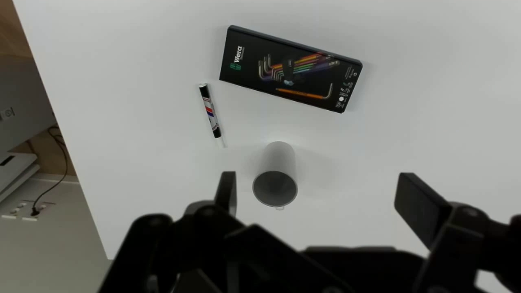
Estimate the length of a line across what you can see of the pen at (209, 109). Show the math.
Real size: about 14.4 cm
Edges: (202, 83), (221, 147)
Size in pixels = sqrt((221 - 202)^2 + (147 - 83)^2) = 67 px
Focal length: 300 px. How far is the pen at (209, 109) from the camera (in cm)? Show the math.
Distance = focal length * real size / size in pixels = 300 * 14.4 / 67 = 64.5 cm
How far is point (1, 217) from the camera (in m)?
1.41
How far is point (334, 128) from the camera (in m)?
0.62
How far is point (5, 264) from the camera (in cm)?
117.2
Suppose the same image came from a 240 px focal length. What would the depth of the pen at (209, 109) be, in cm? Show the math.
Distance = focal length * real size / size in pixels = 240 * 14.4 / 67 = 51.6 cm
